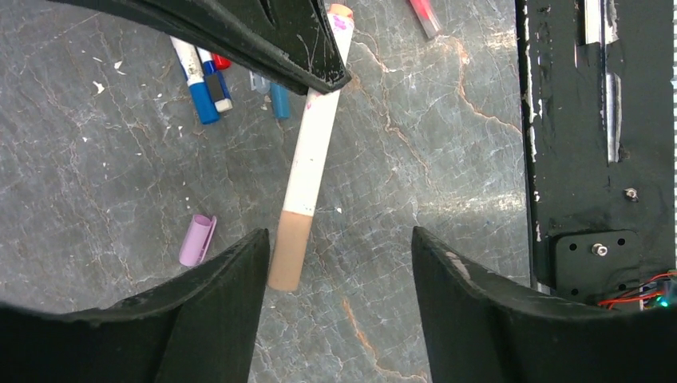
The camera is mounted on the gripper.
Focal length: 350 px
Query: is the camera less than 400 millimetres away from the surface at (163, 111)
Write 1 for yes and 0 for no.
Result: 1
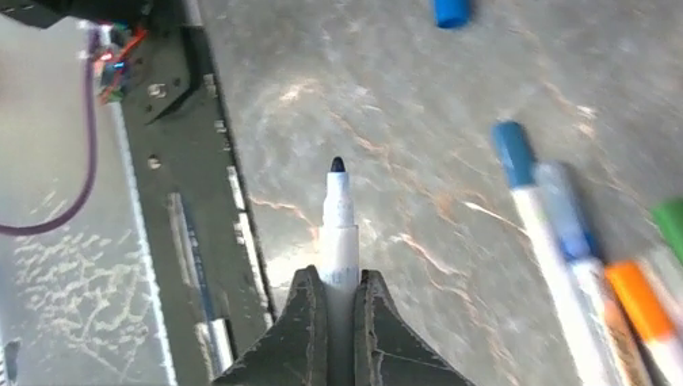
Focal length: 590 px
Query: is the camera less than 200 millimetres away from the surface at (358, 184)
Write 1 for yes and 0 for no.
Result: 0
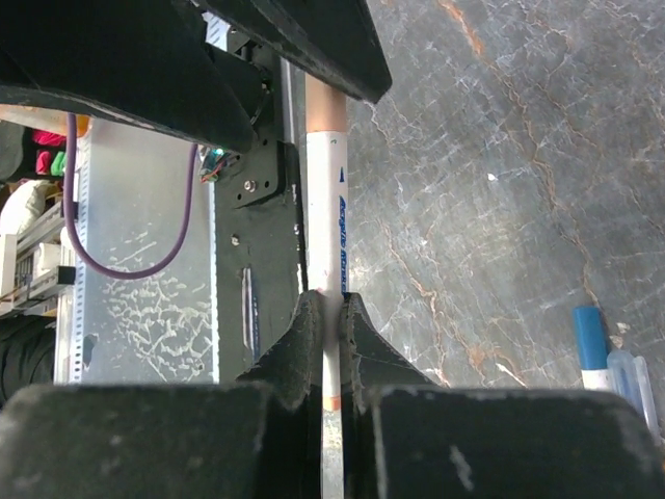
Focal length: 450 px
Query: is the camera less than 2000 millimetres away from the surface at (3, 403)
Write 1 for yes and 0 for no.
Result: 1
